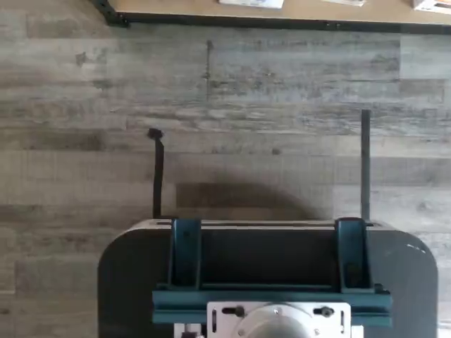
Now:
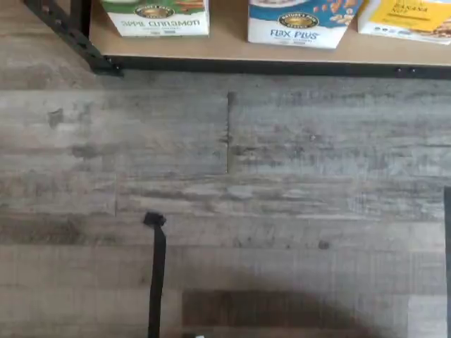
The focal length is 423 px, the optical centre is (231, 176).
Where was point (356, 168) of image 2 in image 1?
[299, 97]
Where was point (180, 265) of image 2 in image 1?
[173, 166]
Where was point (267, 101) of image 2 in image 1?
[236, 47]
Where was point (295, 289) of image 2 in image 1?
[255, 182]
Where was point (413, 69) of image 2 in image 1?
[337, 24]
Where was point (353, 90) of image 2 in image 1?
[298, 39]
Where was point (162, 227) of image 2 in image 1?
[160, 139]
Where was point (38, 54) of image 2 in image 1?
[66, 11]
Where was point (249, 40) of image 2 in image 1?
[220, 2]
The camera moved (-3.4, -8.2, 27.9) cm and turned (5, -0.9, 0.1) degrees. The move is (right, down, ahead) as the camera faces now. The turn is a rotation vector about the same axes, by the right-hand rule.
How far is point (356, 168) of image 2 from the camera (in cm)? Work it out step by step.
Same point in image 1: (299, 97)
Lens distortion: small
Corrected for the turn = (299, 97) rotated by (-5, 0.9, -0.1) degrees = (305, 134)
Parallax in x = 305 - 356 = -51 px
Pixels from centre = 305 - 231 = 74 px
Depth = (focal length × move right - pixels from centre × move ahead) / parallax = (423 × (-3.4) - 74 × 27.9) / (-51) = (-1438.2 - 2064.6) / (-51) = -3502.8 / (-51) = 68.7 cm
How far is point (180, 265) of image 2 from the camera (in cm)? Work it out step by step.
Same point in image 1: (173, 166)
Lens distortion: small
Corrected for the turn = (173, 166) rotated by (-5, 0.9, -0.1) degrees = (180, 203)
Parallax in y = 203 - 265 = -62 px
Pixels from centre = 203 - 176 = 27 px
Depth = (focal length × move down - pixels from centre × move ahead) / parallax = (423 × (-8.2) - 27 × 27.9) / (-62) = (-3468.6 - 753.3) / (-62) = -4221.9 / (-62) = 68.1 cm
